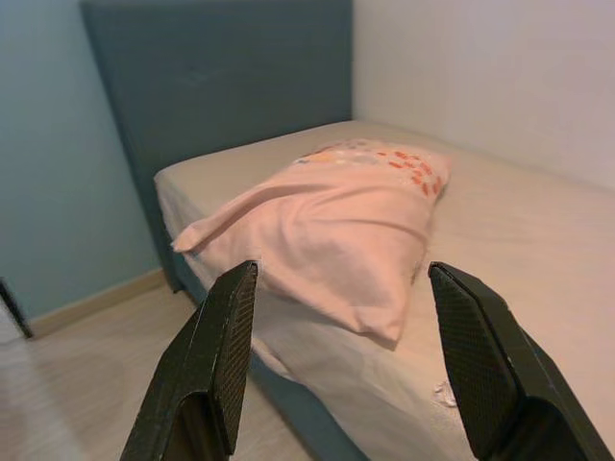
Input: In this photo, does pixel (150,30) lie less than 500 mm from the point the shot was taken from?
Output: No.
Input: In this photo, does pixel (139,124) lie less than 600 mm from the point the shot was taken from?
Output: No.
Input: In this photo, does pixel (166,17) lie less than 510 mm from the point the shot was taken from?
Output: No.
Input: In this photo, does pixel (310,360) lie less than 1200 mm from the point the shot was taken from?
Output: Yes.
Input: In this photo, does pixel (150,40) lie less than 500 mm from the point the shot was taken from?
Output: No.
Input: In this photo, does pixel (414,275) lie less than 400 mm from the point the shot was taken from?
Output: No.
